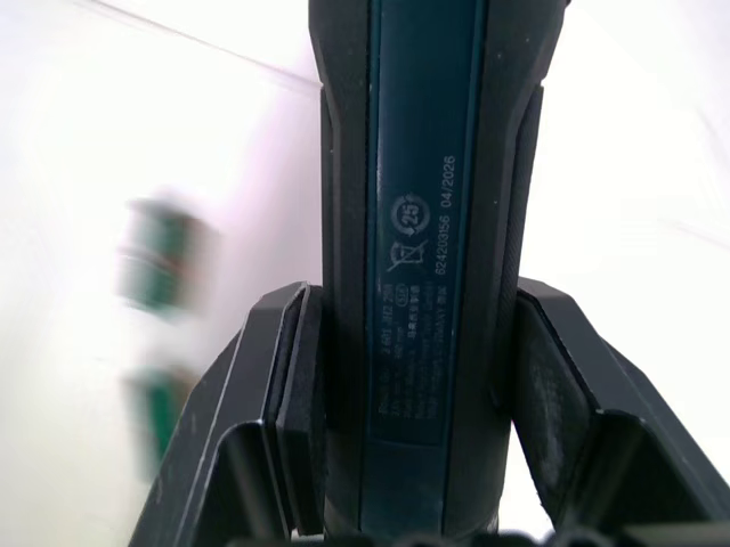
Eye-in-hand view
The spot at (380, 215) appears at a camera distance of 6.7 centimeters.
The estimated distance from the spot at (517, 343) to the spot at (554, 378) is 1.3 centimeters.
The camera is separated from the spot at (522, 22) by 6.1 centimeters.
The distance from the camera to the spot at (554, 378) is 6.5 centimeters.
